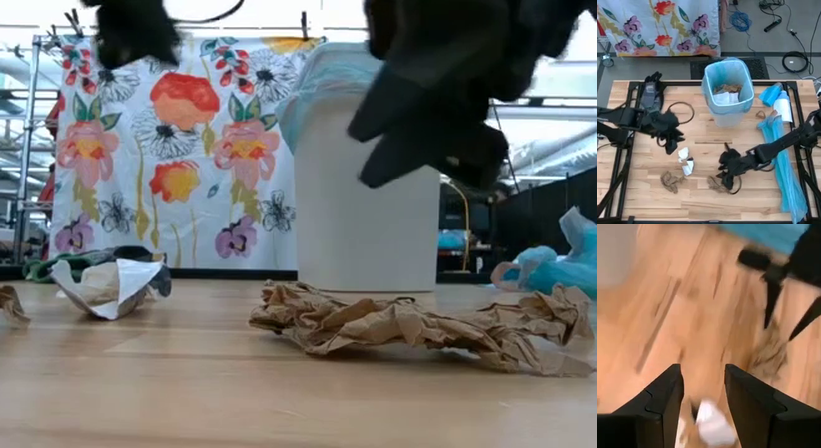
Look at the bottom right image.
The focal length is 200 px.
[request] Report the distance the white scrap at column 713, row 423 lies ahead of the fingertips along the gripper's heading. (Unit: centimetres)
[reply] around 13.7 centimetres
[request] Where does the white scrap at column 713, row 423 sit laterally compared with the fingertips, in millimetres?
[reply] right: 28 millimetres
